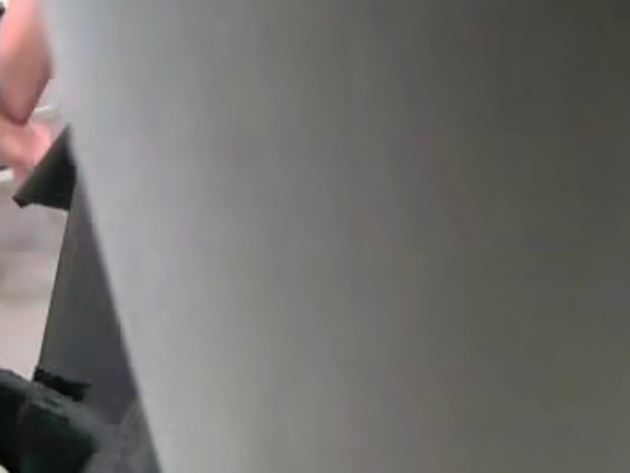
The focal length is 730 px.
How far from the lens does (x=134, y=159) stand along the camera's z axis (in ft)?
0.166

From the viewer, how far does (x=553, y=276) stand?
0.149ft

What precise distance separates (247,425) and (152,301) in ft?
0.039

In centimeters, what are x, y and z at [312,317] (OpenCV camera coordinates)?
(0.0, 0.5, 5.0)

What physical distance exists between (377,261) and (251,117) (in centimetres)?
1.2

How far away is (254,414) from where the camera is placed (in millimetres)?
55

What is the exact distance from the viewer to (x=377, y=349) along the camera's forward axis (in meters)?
0.050

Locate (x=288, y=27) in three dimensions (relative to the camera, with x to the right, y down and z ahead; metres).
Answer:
(-0.001, -0.012, 0.042)

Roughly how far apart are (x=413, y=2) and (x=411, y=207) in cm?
1.2

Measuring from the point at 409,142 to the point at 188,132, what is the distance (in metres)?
0.014

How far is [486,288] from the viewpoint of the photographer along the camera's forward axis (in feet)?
0.151

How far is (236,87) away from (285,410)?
24 mm

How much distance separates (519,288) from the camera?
46 mm

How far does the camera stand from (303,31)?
42 mm

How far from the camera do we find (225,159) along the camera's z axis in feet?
0.153

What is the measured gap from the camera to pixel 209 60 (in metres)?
0.044

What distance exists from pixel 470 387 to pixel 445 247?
0.035 ft

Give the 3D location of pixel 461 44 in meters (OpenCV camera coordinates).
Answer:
(0.008, -0.011, 0.040)
